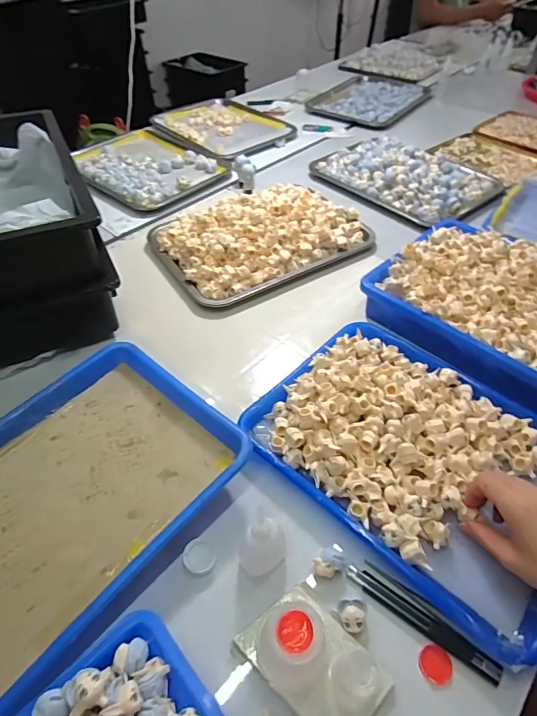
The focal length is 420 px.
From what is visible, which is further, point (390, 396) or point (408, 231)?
point (408, 231)

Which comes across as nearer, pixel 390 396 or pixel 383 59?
pixel 390 396

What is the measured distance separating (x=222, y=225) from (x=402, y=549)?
0.54 m

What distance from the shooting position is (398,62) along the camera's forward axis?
1.33 meters

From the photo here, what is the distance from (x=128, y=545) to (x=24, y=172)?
62.9 centimetres

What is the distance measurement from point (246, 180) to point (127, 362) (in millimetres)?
510

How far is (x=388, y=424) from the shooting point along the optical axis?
1.455ft

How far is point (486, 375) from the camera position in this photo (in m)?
0.51

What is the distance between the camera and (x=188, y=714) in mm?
298

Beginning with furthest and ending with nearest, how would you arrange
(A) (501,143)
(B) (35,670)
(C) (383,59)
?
(C) (383,59) > (A) (501,143) > (B) (35,670)

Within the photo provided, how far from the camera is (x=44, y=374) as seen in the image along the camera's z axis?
612mm

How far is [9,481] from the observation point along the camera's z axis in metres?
0.44

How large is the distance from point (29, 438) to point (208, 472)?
21.4 centimetres

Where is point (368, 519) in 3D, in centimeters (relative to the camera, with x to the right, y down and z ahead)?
(9.6, 15.5, 40.1)

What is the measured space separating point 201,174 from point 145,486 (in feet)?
2.39

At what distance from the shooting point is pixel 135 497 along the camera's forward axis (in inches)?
16.37

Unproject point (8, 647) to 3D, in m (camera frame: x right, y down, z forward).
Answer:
(-0.211, 0.234, 0.338)

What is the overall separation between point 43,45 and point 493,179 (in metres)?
1.87

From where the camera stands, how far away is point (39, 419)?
0.48 meters

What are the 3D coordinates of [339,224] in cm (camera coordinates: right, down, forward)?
(12.5, -23.4, 73.2)

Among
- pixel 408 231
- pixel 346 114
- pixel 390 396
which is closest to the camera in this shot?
pixel 390 396

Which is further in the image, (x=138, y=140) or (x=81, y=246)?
(x=138, y=140)

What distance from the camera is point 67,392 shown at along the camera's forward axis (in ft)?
1.64
